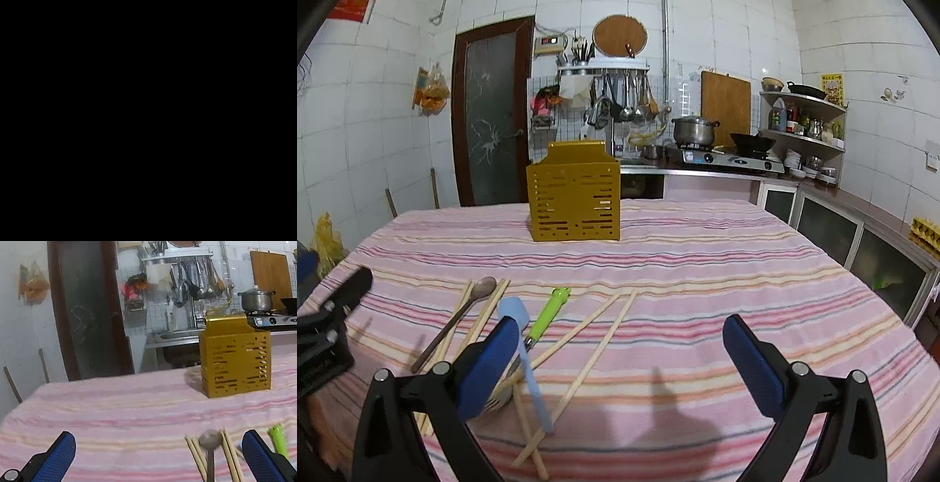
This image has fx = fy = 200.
In the real scene, pixel 103,261 and pixel 4,381 are separated by 4ft, point to point.
The distance of pixel 245,323 from pixel 47,349 is about 6ft.
Of pixel 132,466 and pixel 47,349, the one with the larger depth is pixel 47,349.
Along the camera's viewing axis, pixel 29,383 is 5ft out.
Relative to the camera, pixel 45,288 sits at a depth of 5ft.
The camera sees pixel 103,261 at a depth of 5ft.
Pixel 4,381 has a depth from the camera of 4ft.
The straight-line distance between pixel 45,288 and pixel 132,466 is 6ft.
